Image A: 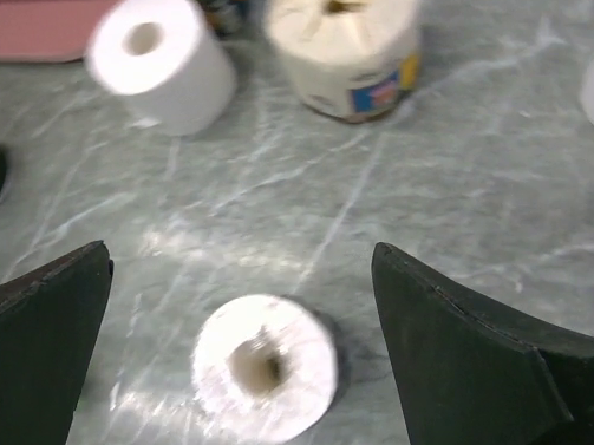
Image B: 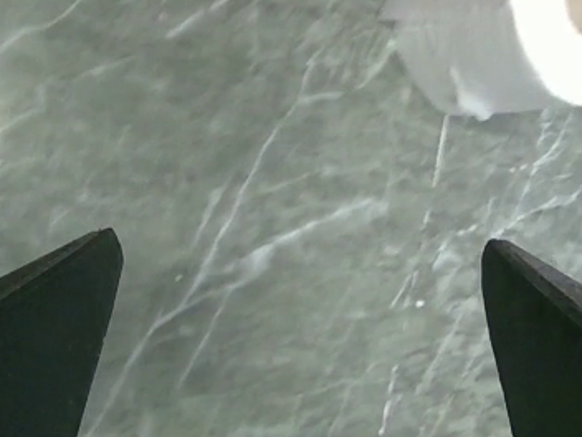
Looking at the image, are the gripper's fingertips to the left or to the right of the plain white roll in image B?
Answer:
left
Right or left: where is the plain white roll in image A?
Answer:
left
